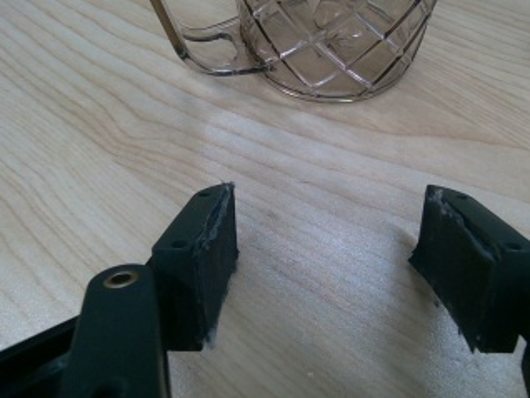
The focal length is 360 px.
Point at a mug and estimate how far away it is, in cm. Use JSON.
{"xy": [330, 47], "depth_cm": 11.4}
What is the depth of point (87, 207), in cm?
11.5
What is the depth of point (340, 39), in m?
0.111
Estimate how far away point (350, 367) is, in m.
0.093
